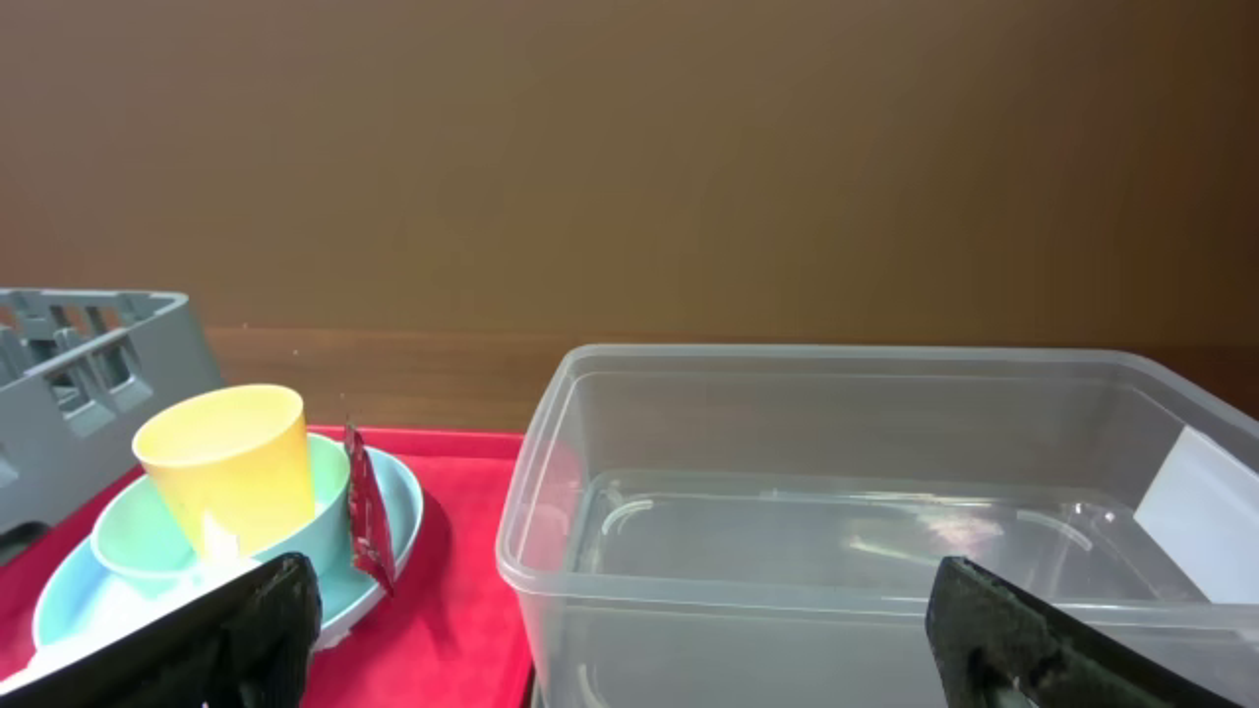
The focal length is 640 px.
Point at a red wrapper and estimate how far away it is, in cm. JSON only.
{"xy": [364, 516], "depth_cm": 31.1}
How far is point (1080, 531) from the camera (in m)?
0.352
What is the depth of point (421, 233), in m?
0.595
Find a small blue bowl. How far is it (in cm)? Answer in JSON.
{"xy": [128, 535], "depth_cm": 31.3}
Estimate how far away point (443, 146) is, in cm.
55.9
